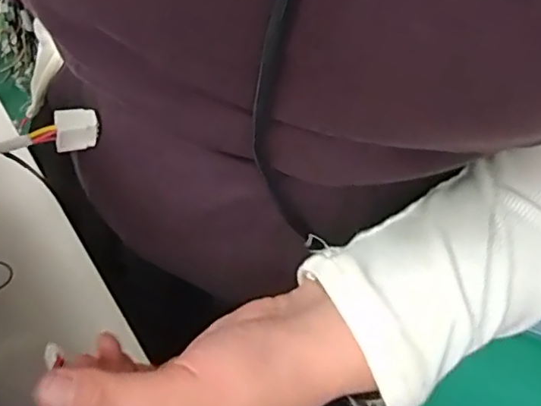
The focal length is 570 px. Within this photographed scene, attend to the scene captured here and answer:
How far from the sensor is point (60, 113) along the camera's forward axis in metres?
0.323

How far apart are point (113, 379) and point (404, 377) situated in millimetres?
121

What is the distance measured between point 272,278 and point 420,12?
0.199 metres

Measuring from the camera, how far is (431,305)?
0.869ft

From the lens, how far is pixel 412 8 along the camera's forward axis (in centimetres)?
16.9

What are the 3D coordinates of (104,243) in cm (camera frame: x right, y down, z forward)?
(-12.9, 3.0, 43.1)

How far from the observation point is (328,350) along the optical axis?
0.253m

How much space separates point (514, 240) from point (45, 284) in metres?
0.301

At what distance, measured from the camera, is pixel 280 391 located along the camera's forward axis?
0.249 m

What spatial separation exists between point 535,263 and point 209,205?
15.6 centimetres

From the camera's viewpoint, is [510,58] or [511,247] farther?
[511,247]

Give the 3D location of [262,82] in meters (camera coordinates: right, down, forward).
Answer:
(-0.004, -0.046, 0.213)

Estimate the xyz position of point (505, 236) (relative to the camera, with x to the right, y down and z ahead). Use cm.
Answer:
(10.1, 1.2, 27.5)

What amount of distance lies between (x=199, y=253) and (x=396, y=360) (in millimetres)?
122

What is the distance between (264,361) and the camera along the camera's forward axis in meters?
0.245

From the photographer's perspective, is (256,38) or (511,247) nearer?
(256,38)

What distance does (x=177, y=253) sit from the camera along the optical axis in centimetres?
33.7

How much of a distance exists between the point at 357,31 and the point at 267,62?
0.118 feet

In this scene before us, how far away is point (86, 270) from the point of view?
41.9 centimetres

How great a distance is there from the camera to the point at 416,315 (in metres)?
0.265
